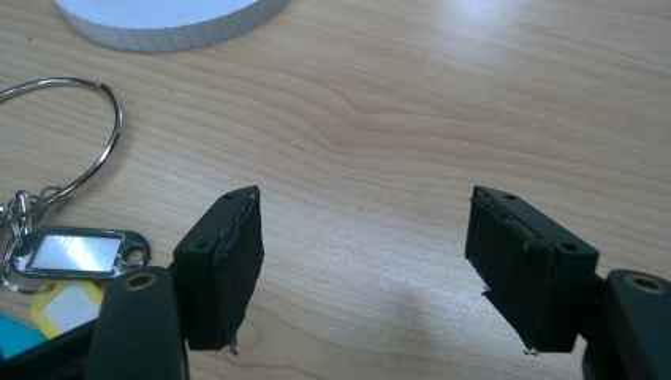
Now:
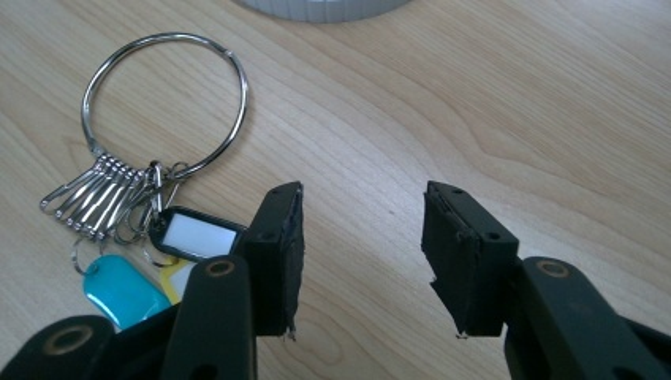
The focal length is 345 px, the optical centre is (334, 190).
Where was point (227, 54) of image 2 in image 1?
[97, 86]
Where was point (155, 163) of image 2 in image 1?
[20, 193]
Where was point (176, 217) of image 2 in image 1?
[47, 239]
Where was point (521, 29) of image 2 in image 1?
[367, 19]
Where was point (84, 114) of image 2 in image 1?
out of view
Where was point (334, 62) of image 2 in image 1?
[208, 74]
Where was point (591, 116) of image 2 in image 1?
[443, 66]
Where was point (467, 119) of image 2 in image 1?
[339, 91]
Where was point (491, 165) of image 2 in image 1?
[370, 121]
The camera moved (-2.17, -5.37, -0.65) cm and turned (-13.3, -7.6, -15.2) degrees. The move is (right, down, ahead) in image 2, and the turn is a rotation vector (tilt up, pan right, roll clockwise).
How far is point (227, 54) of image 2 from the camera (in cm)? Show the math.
In image 1: (97, 86)
Lens distortion: small
With the camera's turn undone = (97, 86) rotated by (13.3, 7.6, 15.2) degrees = (182, -55)
Disparity in y = -55 - 54 = -109 px
Pixels from centre = -55 - 190 = -245 px
Depth = (focal length * move down - pixels from centre * move ahead) / disparity = (345 * (-5.37) - (-245) * (-0.65)) / (-109) = (-1852.65 - 159.25) / (-109) = -2011.9 / (-109) = 18.5 cm
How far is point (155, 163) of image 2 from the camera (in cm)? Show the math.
In image 1: (20, 193)
Lens distortion: small
With the camera's turn undone = (20, 193) rotated by (13.3, 7.6, 15.2) degrees = (101, 43)
Disparity in y = 43 - 163 = -120 px
Pixels from centre = 43 - 190 = -147 px
Depth = (focal length * move down - pixels from centre * move ahead) / disparity = (345 * (-5.37) - (-147) * (-0.65)) / (-120) = (-1852.65 - 95.55) / (-120) = -1948.2 / (-120) = 16.2 cm
